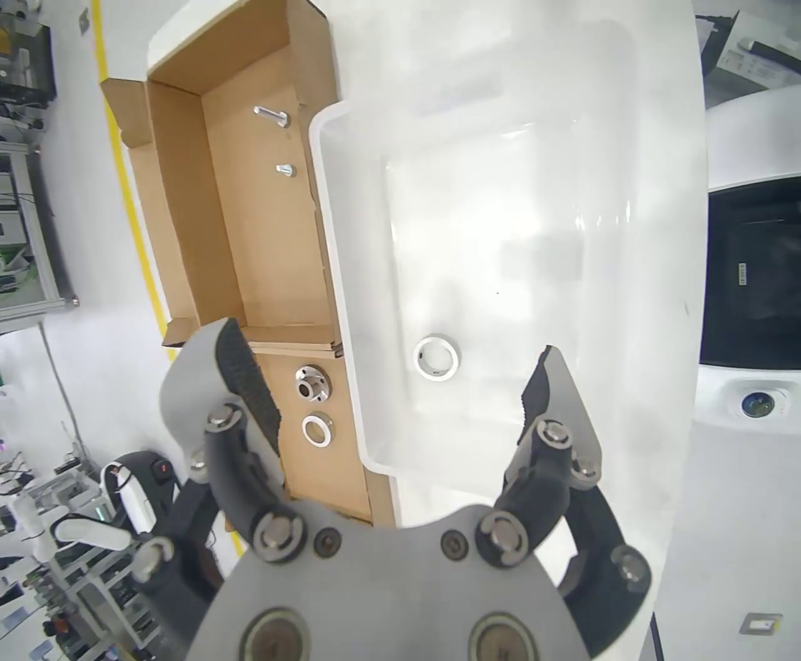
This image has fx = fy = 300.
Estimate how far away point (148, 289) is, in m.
1.76
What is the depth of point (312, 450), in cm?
45.2
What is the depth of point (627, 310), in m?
0.24
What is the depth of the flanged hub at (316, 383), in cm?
40.3
